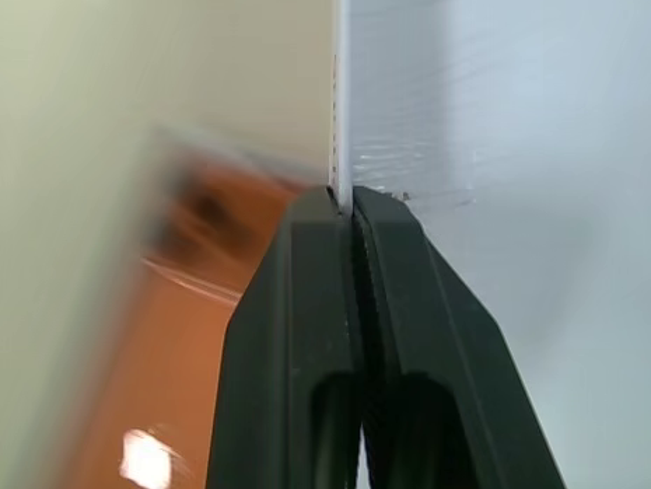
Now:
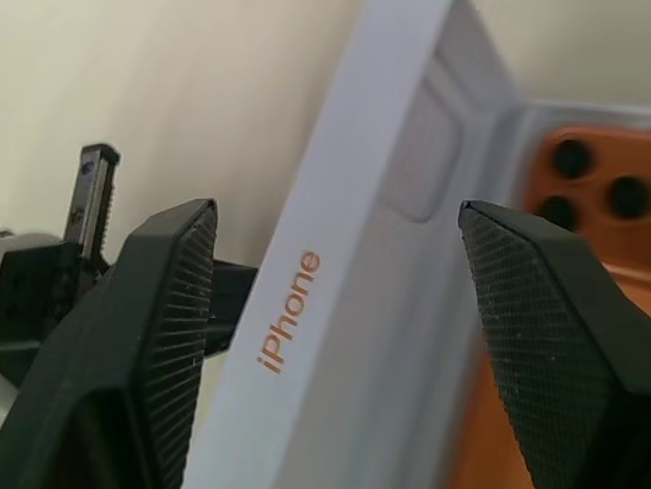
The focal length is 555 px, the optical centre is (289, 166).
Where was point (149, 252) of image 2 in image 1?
on the gripper
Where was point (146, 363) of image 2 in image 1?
on the gripper
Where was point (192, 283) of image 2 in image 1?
on the gripper
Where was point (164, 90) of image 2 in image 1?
out of view
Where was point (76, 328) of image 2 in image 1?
on the gripper
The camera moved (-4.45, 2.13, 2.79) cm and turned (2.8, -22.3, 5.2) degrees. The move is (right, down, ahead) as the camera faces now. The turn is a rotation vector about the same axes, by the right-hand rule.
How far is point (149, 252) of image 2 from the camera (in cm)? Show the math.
Match in image 1: it moves with the camera, so can't triangulate
Depth ≈ 7.5 cm
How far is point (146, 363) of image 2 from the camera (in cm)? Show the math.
Match in image 1: it moves with the camera, so can't triangulate
Depth ≈ 5.9 cm
